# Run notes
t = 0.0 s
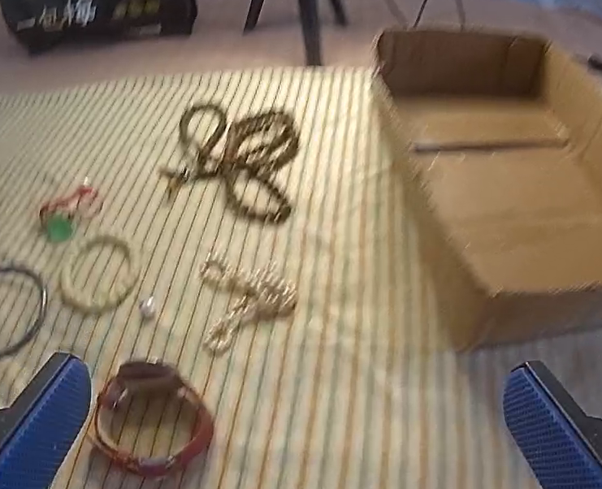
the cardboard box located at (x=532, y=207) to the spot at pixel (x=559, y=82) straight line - 13.6 centimetres.
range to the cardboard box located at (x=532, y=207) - 32.2 centimetres.
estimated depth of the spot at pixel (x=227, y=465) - 22.3 centimetres.
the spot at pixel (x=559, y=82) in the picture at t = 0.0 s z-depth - 37.2 centimetres.
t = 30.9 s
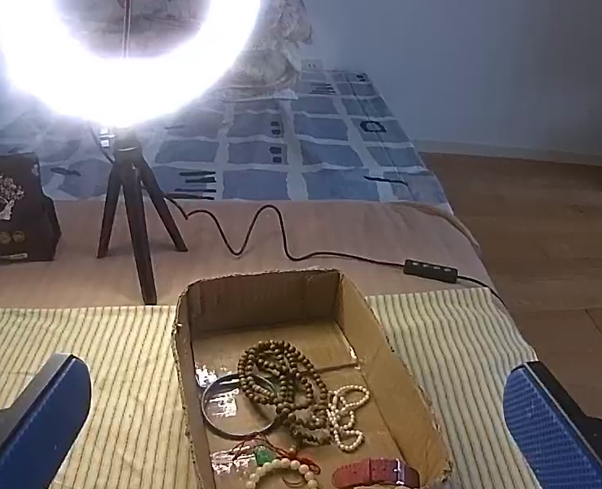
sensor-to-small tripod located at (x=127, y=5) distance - 43.3 centimetres.
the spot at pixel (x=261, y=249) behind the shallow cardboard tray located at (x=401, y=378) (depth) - 25.1 centimetres.
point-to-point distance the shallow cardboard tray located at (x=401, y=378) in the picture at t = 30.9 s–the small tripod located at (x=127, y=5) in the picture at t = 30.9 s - 43.3 centimetres.
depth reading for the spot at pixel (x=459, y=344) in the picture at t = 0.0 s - 24.8 centimetres.
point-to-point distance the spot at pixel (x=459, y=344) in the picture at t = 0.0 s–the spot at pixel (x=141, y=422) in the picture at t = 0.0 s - 16.8 centimetres.
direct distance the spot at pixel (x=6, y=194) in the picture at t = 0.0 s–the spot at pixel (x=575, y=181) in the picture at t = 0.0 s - 44.5 centimetres.
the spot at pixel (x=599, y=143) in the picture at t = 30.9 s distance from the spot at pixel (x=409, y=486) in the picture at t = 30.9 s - 208.8 centimetres.
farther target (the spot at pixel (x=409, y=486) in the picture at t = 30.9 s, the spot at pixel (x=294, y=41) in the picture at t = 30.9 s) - The spot at pixel (x=294, y=41) in the picture at t = 30.9 s.
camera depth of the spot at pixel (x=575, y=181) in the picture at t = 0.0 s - 34.0 centimetres.
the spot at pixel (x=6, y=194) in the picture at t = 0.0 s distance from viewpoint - 35.1 centimetres.
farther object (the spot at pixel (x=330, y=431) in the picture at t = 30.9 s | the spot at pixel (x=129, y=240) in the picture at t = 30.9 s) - The spot at pixel (x=129, y=240) in the picture at t = 30.9 s.
